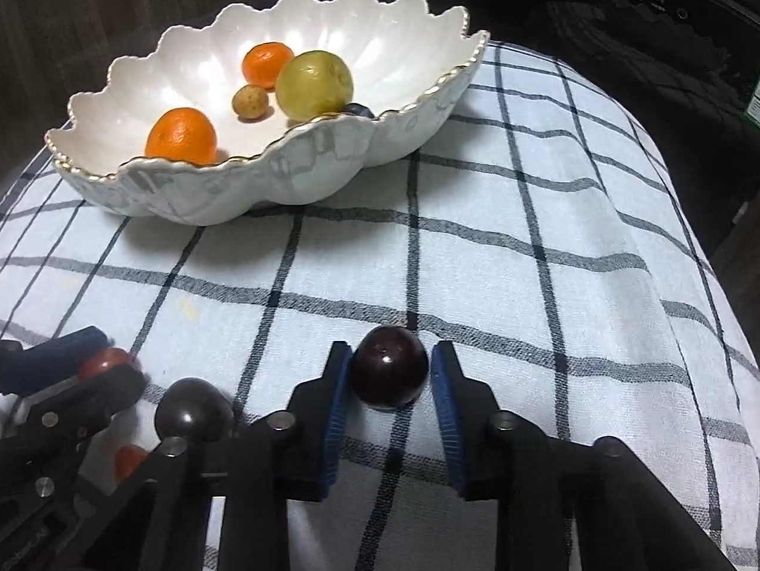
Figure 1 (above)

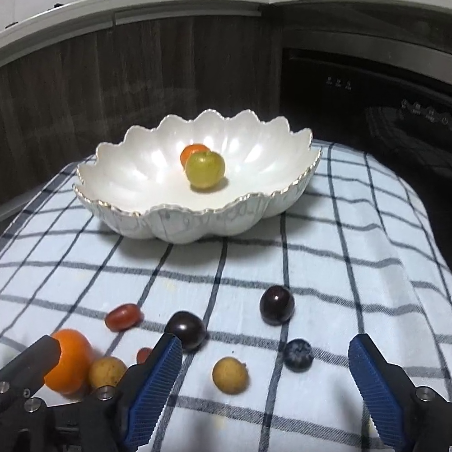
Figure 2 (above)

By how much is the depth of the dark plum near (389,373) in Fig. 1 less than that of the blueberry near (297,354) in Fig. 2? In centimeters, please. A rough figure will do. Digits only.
6
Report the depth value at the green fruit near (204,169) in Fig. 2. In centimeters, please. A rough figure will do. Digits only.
30
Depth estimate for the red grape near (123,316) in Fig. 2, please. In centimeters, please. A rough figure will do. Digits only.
19
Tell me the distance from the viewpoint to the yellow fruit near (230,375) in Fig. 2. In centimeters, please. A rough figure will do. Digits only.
15
